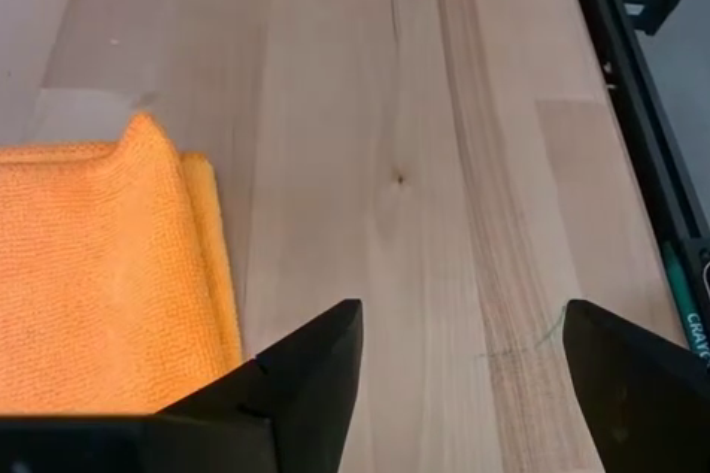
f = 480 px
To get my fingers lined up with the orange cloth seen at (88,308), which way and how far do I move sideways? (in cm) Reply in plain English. Measured left/right from the fingertips, the orange cloth sits 13.2 cm to the left.
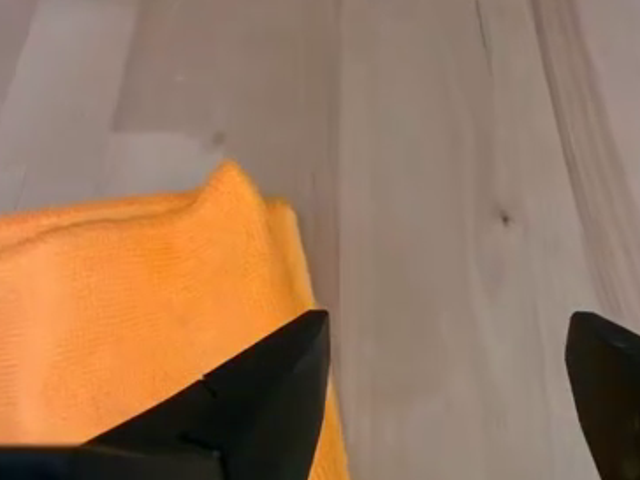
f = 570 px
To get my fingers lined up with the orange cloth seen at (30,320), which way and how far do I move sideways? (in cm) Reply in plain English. Measured left/right from the fingertips, the orange cloth sits 13.8 cm to the left.
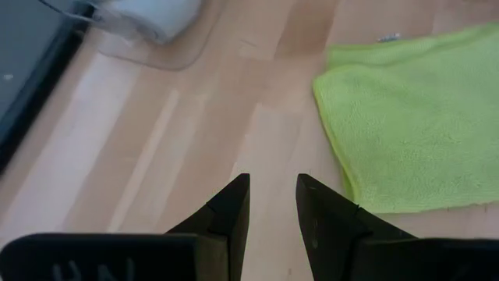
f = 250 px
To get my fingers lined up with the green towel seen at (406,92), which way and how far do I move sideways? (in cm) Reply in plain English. Measured left/right from the fingertips, the green towel sits 13.0 cm to the right.
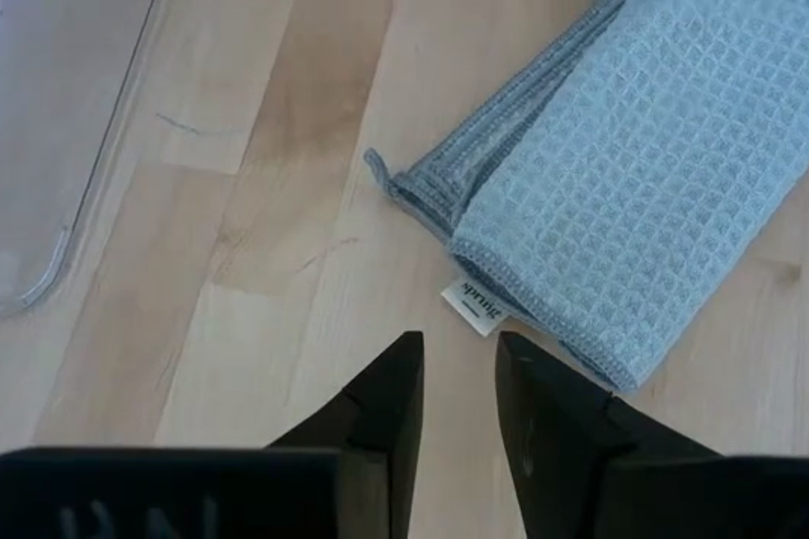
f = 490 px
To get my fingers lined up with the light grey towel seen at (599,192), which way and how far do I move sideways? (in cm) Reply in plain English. Measured left/right from the fingertips, the light grey towel sits 5.7 cm to the right.
